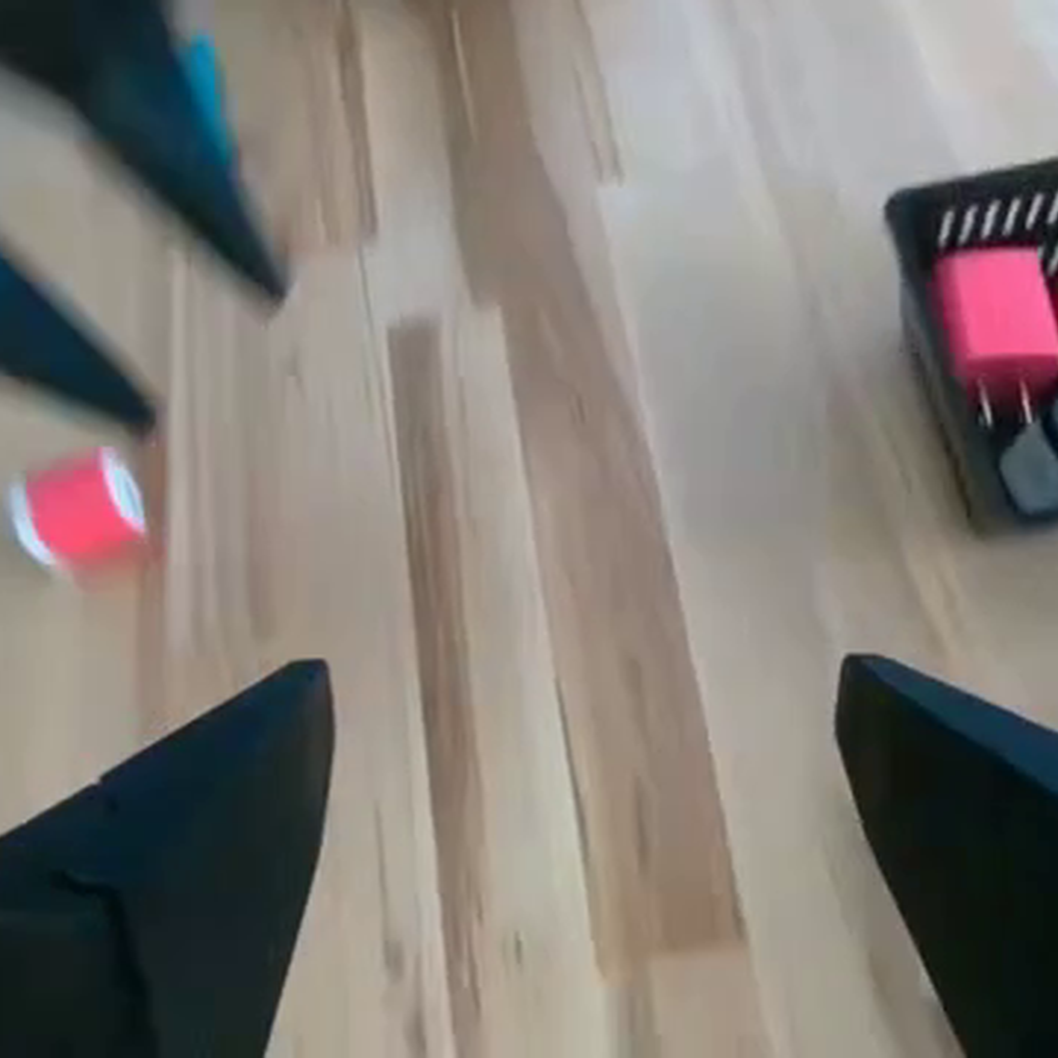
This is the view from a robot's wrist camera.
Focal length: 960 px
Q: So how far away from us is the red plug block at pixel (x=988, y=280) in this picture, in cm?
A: Approximately 29.5 cm.
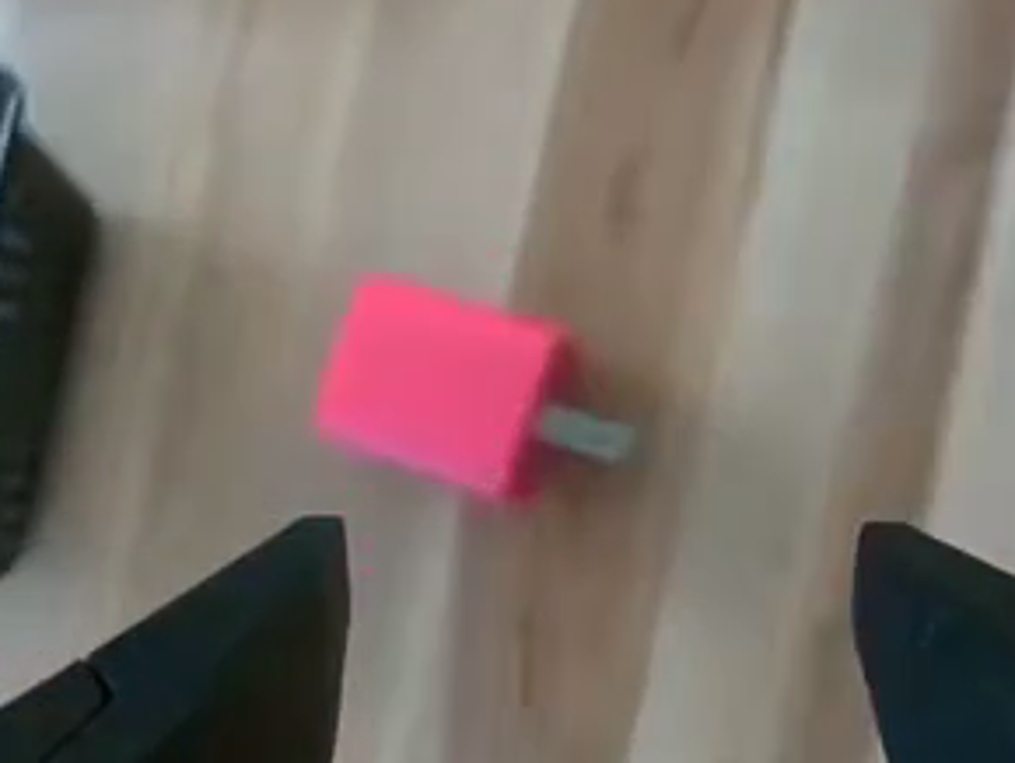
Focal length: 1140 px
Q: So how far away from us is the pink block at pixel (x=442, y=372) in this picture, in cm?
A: Approximately 20.3 cm.
